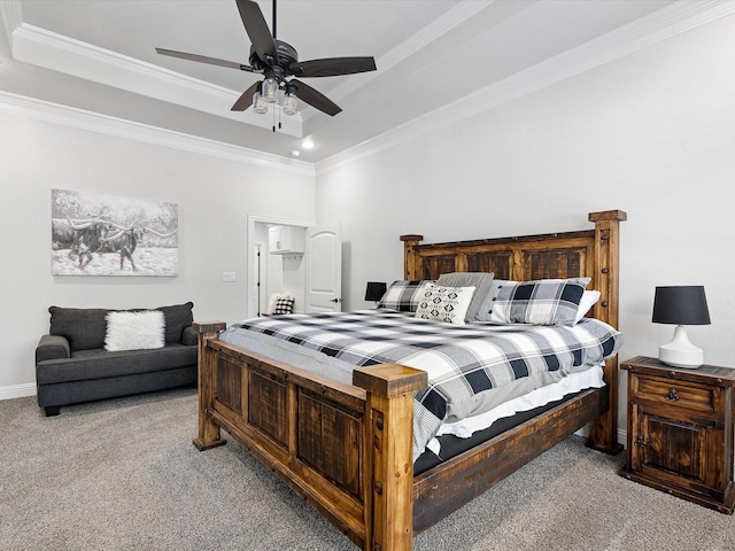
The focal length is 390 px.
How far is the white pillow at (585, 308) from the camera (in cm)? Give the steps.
Endpoints: (590, 289), (575, 324)
Physical span: about 24.8 cm
Span in the image = sqrt((590 - 575)^2 + (324 - 289)^2) = 38 px
Depth = focal length * physical span / span in the image = 390 * 24.8 / 38 = 254.5 cm
